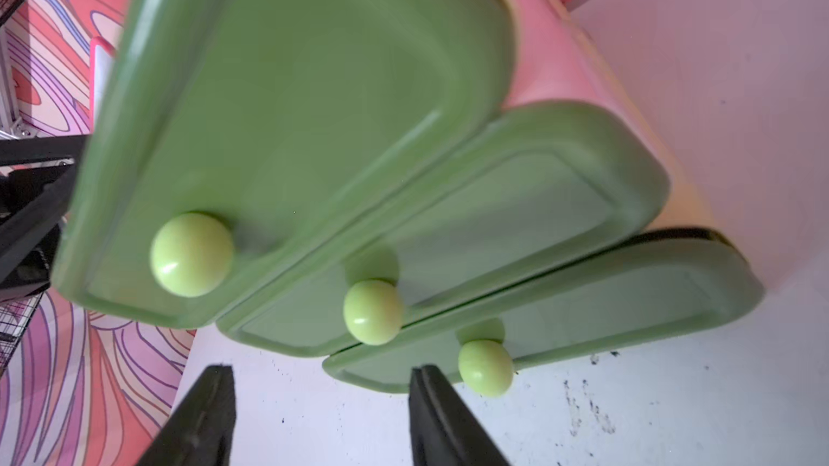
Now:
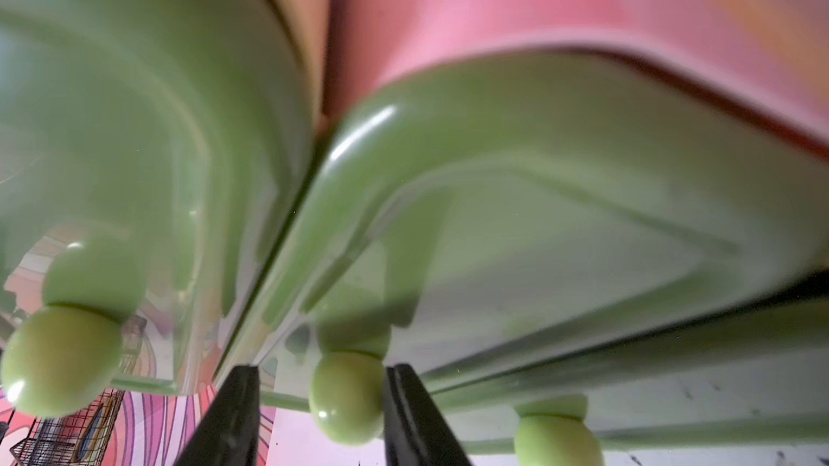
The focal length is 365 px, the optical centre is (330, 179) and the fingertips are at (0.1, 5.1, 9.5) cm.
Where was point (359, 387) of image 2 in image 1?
[385, 303]
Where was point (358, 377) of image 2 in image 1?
[383, 296]
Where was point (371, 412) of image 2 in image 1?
[392, 320]
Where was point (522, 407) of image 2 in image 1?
[462, 332]
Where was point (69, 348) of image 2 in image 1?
[209, 244]
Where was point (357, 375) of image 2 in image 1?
[382, 295]
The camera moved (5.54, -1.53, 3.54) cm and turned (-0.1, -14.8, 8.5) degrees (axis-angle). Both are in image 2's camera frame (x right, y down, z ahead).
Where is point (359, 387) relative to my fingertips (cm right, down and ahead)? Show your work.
In image 1: (385, 303)
Lens distortion: small
Corrected for the turn = (385, 303) rotated by (0.1, 14.8, -8.5) degrees = (507, 295)
Parallax in x = 507 - 359 = 148 px
Pixels from centre = 507 - 330 = 177 px
Depth = (focal length · move right - pixels from centre · move ahead) / parallax = (365 · 5.54 - 177 · 3.54) / 148 = (2022.1 - 626.58) / 148 = 1395.52 / 148 = 9.4 cm
Right of the camera ≈ 0.8 cm
Down from the camera ≈ 5.0 cm
From the fingertips = (right, down, depth) - fingertips = (0.8, 5.0, 9.4) - (0.1, 5.1, 9.5) = (0.7, -0.1, -0.1) cm
Between the fingers? yes
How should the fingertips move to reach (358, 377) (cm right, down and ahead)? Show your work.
In image 1: (383, 296)
Lens distortion: small
Corrected for the turn = (383, 296) rotated by (0.1, 14.8, -8.5) degrees = (504, 288)
Parallax in x = 504 - 358 = 146 px
Pixels from centre = 504 - 330 = 174 px
Depth = (focal length · move right - pixels from centre · move ahead) / parallax = (365 · 5.54 - 174 · 3.54) / 146 = (2022.1 - 615.96) / 146 = 1406.14 / 146 = 9.6 cm
Right of the camera ≈ 0.7 cm
Down from the camera ≈ 4.9 cm
From the fingertips = (right, down, depth) - fingertips = (0.7, 4.9, 9.6) - (0.1, 5.1, 9.5) = (0.6, -0.2, 0.1) cm
Between the fingers? yes
